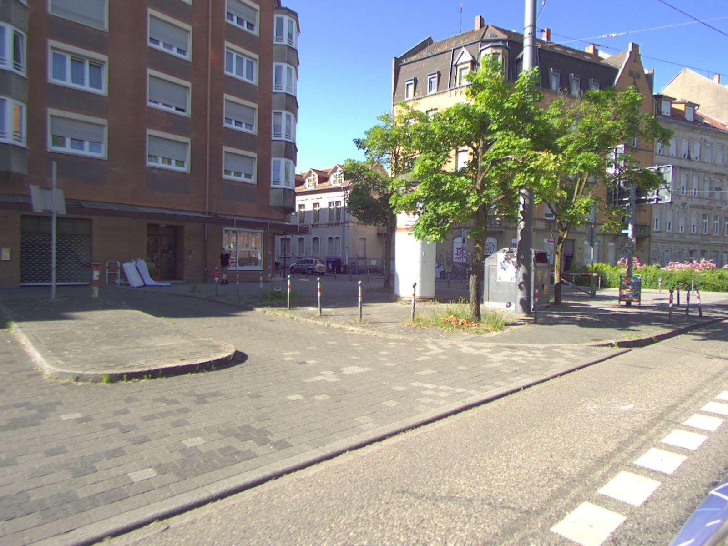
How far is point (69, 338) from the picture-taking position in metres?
7.32

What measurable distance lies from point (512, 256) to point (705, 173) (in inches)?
1707

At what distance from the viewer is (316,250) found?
47.5 m

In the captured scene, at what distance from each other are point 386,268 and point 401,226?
515 cm

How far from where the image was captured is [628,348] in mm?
8644

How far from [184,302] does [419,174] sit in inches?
323

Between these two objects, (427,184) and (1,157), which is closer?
(427,184)

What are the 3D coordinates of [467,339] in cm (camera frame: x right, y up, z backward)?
(201, -124, -880)

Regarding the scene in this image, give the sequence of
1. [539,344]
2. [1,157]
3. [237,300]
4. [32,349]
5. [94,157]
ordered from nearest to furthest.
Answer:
1. [32,349]
2. [539,344]
3. [237,300]
4. [1,157]
5. [94,157]

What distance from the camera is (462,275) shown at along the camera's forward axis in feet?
119

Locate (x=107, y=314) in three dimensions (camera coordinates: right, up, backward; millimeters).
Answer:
(-5632, -866, -9917)

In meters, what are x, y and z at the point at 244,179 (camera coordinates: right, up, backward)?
(-6.67, 5.05, -25.11)

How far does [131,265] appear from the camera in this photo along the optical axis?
18.9 m

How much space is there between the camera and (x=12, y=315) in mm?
9427

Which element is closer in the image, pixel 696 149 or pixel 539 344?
pixel 539 344

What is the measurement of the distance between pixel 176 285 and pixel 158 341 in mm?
14066

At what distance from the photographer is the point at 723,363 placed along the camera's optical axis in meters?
7.27

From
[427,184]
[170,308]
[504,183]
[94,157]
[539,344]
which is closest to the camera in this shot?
[539,344]

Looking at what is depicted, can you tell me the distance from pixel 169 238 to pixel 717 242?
167ft

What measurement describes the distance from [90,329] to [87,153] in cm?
1462

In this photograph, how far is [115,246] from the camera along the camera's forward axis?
20.2 meters

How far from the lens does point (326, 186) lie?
45533 millimetres

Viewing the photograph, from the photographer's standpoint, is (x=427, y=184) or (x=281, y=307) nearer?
(x=427, y=184)
